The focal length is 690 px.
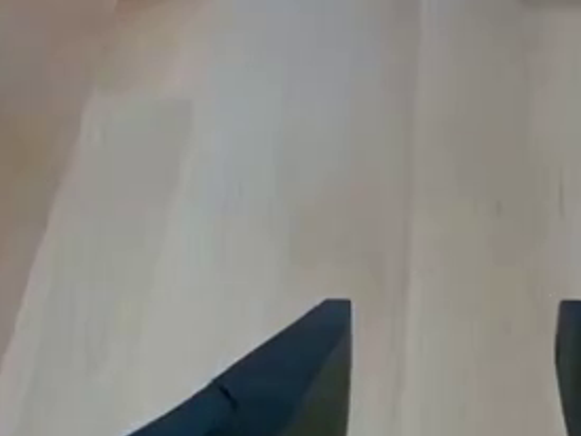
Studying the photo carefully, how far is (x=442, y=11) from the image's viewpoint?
304 millimetres

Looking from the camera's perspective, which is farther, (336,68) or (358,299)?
(336,68)

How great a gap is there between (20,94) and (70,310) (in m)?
0.106

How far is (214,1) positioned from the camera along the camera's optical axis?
0.323m

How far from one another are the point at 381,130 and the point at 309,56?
0.165 ft

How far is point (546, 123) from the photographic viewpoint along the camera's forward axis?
269 mm

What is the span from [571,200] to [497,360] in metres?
0.071

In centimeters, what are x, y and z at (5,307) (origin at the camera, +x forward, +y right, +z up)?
(26.5, -10.2, -3.3)

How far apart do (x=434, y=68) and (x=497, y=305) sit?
4.32 inches

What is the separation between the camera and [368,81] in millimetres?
291

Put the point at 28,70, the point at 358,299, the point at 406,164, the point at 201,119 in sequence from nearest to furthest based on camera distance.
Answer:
the point at 358,299
the point at 406,164
the point at 201,119
the point at 28,70

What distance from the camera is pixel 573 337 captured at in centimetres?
9.4

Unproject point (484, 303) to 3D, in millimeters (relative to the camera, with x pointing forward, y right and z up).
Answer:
(239, 70, -31)

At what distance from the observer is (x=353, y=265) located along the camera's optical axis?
0.830ft

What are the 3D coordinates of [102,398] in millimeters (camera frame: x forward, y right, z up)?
(244, -63, -61)

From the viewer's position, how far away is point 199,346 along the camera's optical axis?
24.7cm

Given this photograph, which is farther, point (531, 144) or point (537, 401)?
point (531, 144)

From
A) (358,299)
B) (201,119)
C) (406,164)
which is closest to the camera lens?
(358,299)

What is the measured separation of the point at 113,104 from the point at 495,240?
0.169 meters

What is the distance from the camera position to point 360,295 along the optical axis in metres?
0.248

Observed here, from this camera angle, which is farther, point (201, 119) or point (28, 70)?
point (28, 70)

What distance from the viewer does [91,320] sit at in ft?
0.846

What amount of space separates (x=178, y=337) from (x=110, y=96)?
11.5cm
